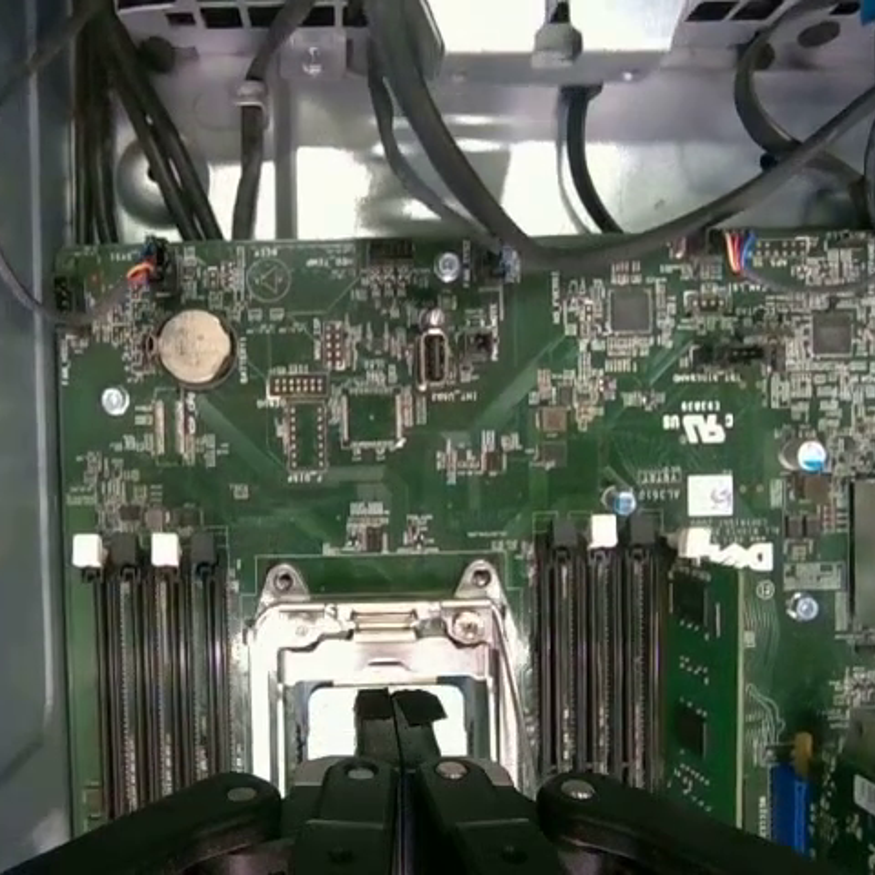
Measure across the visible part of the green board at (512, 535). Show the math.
Real size ≈ 22.5 cm
Endpoints: (64, 526), (849, 543)
Size in the image = sqrt((849 - 64)^2 + (543 - 526)^2) = 785 px
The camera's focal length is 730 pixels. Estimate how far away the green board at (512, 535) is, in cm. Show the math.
Depth = focal length * real size / size in the image = 730 * 22.5 / 785 = 20.9 cm
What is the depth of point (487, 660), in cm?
20.0
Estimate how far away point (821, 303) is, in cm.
20.4
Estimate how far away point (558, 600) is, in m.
0.201
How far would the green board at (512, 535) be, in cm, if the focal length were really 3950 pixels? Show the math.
Depth = focal length * real size / size in the image = 3950 * 22.5 / 785 = 113.2 cm
